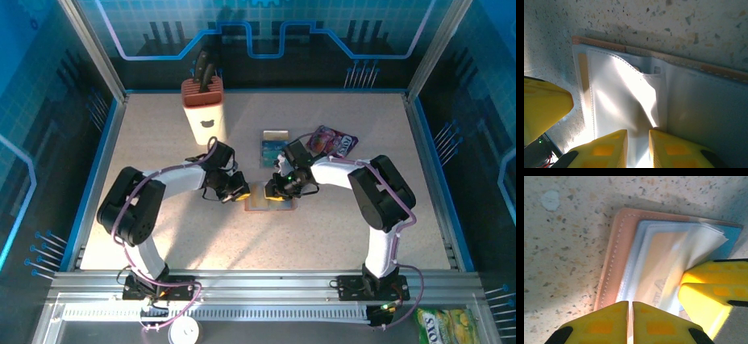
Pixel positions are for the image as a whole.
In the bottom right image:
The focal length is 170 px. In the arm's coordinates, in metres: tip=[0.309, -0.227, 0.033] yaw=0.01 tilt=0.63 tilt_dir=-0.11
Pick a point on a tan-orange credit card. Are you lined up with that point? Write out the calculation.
Tan-orange credit card: pixel (658, 262)
Spot straight below the gripper: (614, 291)
Error right in the image ≈ 0.034 m
Error up in the image ≈ 0.010 m
Image right, in the arm's axes = (cos(yaw), sin(yaw)) = (cos(0.01), sin(0.01)) = (1.000, 0.010)
Image up, in the arm's axes = (-sin(yaw), cos(yaw)) = (-0.010, 1.000)
Move = error right × image right + error up × image up = 0.034 × (1.000, 0.010) + 0.010 × (-0.010, 1.000) = (0.034, 0.010) m
New position = tip + move = (0.309, -0.227) + (0.034, 0.010) = (0.343, -0.217) m
Distance to move = √(0.034² + 0.010²) = 0.035 m
Lined up (within 0.02 m)? 0.035 ≥ 0.02, so no
